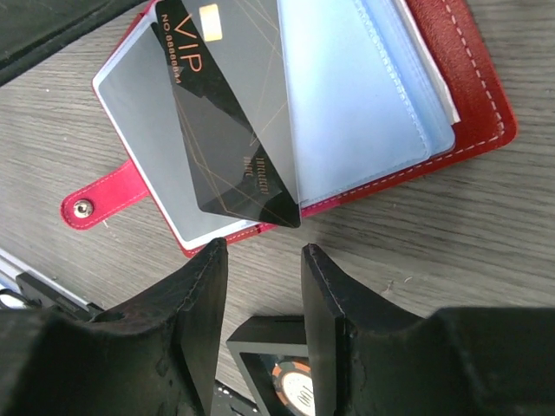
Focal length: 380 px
The distance between the lens and the spot at pixel (179,170) is 0.17 meters.
Of the spot at pixel (220,294) and the spot at pixel (503,69), the more remote from the camera is the spot at pixel (220,294).
The spot at pixel (213,53) appears at a camera distance of 0.13 meters.
The spot at pixel (366,204) appears at a camera distance of 0.13 meters.
The camera sees the spot at pixel (418,170) at a depth of 0.11 meters.
Measured from the camera, the spot at pixel (551,352) is 0.03 meters away.
As the crow flies, the spot at pixel (220,294) to the spot at pixel (366,204) is 0.06 meters.
